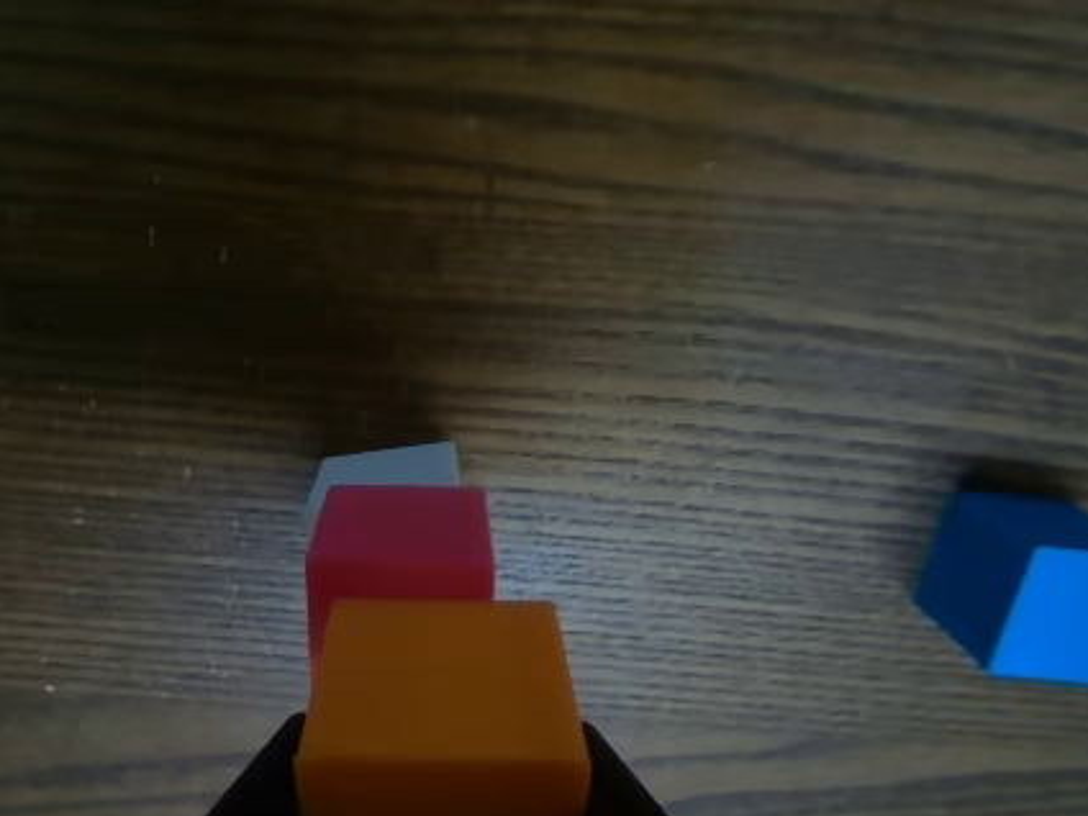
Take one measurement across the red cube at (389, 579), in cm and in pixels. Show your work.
Actual size: about 2.5 cm
Edges: (306, 583), (493, 575)
Apparent size = sqrt((493 - 306)^2 + (583 - 575)^2) = 187 px
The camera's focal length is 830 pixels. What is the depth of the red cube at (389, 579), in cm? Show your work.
Depth = focal length * actual size / apparent size = 830 * 2.5 / 187 = 11.1 cm
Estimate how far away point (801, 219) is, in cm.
14.8
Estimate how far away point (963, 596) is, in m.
0.156
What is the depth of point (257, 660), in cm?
17.9
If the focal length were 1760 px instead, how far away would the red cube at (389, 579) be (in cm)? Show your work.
Depth = focal length * actual size / apparent size = 1760 * 2.5 / 187 = 23.5 cm
